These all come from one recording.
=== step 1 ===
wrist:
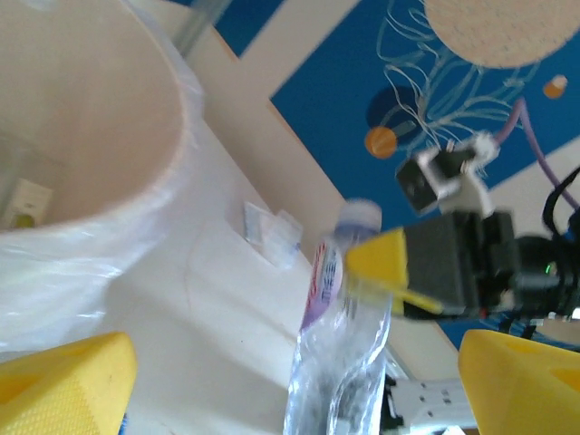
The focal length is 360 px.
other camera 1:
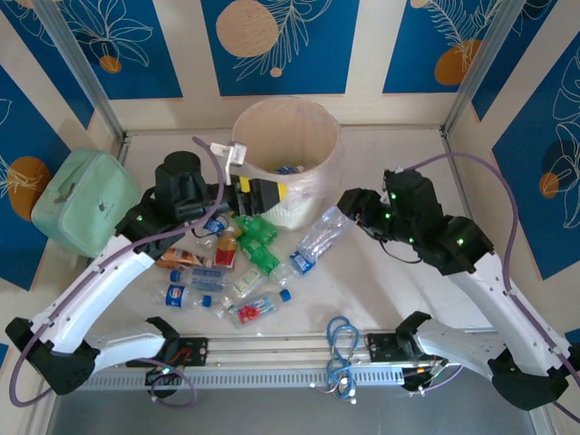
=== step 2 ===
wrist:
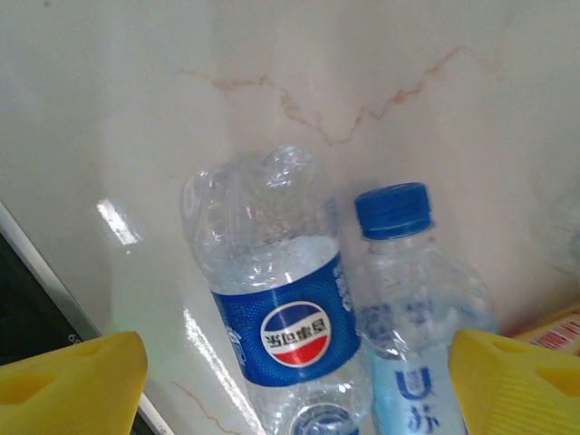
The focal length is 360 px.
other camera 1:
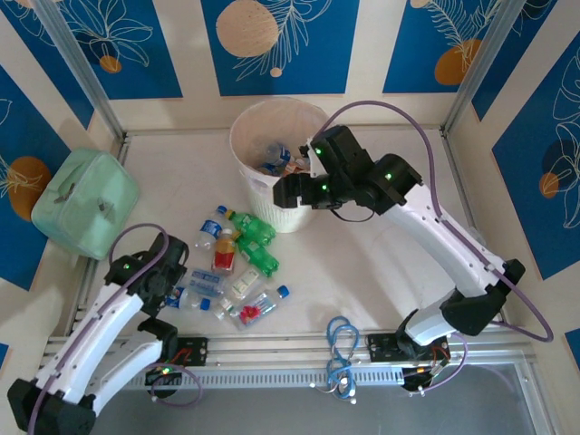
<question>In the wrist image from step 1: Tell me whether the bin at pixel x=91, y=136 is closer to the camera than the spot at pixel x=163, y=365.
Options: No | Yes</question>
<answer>Yes</answer>
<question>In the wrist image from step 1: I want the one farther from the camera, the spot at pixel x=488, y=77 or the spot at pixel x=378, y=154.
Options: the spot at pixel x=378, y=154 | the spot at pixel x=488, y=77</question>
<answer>the spot at pixel x=378, y=154</answer>
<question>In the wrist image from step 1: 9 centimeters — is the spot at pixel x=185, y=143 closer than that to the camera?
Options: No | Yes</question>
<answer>No</answer>
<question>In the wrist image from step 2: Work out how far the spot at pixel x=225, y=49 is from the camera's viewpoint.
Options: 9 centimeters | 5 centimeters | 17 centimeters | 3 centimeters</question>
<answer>17 centimeters</answer>
